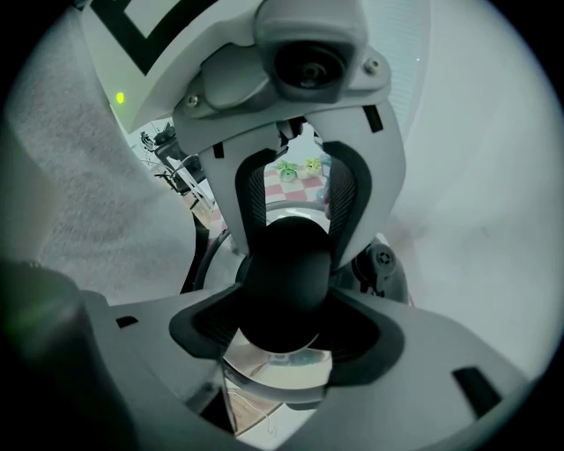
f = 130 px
Given pixel <181, 121> and pixel <367, 237>, return the one closer to the camera.
Pixel <181, 121>
More than 200 mm between the camera and pixel <250, 211>? Return a boolean.
False
Given 200 mm, is pixel <209, 236> nearer the camera than that? Return a boolean.
False
From where the camera sits, does pixel <178, 188> lie nearer than pixel <243, 211>? Return a boolean.
False
i need the depth for pixel <389, 308>
In millimeters, please.
44 mm
